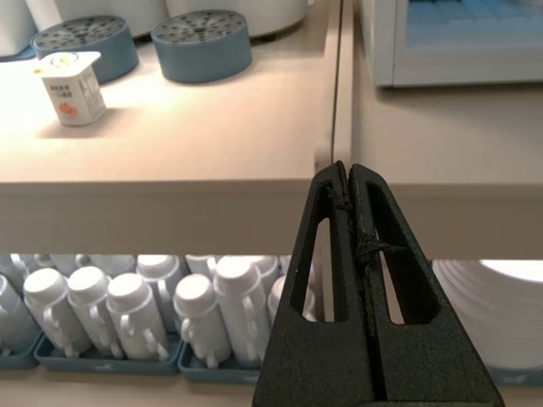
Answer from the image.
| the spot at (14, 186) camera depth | 0.451 m |
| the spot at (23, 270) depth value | 0.857 m |
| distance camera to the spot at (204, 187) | 0.421 m |
